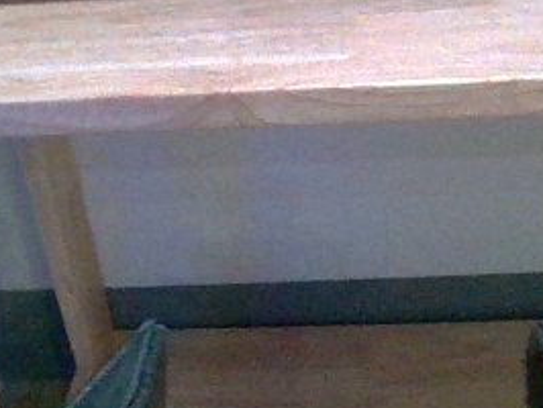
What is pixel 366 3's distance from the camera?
36.5 cm

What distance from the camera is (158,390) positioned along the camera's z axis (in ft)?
0.306

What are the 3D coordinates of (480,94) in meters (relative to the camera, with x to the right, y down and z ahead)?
(0.076, -0.040, 0.295)

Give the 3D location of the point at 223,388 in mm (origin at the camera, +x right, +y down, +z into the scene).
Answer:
(-42, 160, 715)

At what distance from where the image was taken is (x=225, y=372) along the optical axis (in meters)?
0.728

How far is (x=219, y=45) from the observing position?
1.098ft

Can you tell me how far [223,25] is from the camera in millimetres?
354

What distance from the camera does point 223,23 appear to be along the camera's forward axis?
357mm

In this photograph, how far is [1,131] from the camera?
1.009ft

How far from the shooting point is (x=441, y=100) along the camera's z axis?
29.7 cm
